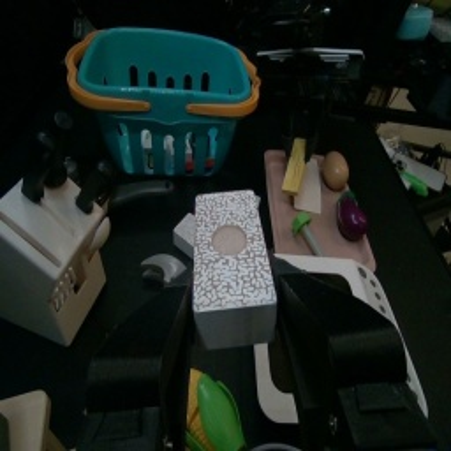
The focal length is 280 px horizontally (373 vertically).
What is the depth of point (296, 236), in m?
0.430
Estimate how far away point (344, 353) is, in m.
0.073
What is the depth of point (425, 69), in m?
0.710
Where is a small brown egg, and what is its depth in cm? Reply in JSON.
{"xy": [335, 170], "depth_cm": 49.0}
